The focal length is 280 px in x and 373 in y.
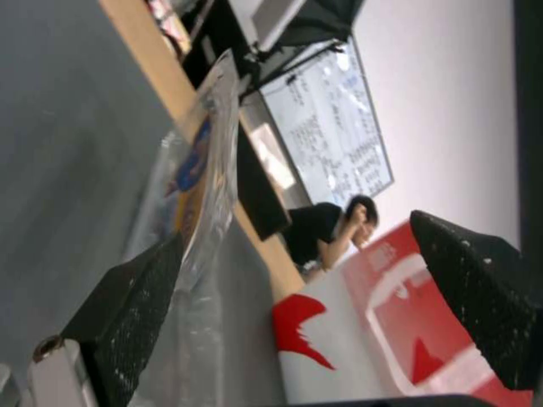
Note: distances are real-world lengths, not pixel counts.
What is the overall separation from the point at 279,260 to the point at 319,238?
1.16 metres

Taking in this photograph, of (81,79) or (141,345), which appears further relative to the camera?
(81,79)

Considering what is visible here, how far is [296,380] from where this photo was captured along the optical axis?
404 mm

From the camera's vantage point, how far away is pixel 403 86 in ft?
8.69

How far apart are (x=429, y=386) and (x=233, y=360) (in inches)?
8.17

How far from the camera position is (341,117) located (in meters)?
2.75

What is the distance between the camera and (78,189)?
0.21 m

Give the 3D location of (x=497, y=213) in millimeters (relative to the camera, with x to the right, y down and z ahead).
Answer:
(2464, 43, 2973)

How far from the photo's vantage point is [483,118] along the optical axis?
270.3cm

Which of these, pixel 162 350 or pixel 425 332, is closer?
pixel 162 350

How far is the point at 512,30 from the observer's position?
2.49 m

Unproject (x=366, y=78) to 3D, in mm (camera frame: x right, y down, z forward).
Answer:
(924, -944, 2649)

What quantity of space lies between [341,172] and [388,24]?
1.12 meters

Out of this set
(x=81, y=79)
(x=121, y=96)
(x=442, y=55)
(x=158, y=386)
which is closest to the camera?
(x=158, y=386)

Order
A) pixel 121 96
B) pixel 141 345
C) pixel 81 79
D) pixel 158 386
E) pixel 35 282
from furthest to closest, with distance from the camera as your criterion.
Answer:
pixel 121 96
pixel 81 79
pixel 158 386
pixel 35 282
pixel 141 345

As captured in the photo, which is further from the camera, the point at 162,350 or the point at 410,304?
the point at 410,304

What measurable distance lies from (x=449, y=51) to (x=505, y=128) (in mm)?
850

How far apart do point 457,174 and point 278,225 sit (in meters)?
2.97

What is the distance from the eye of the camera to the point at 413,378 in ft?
1.05

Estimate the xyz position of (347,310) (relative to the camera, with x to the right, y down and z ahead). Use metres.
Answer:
(0.112, 0.113, 0.408)

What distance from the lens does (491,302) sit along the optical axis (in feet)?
0.25

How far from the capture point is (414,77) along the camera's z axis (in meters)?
2.62

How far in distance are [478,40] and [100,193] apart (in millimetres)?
3286
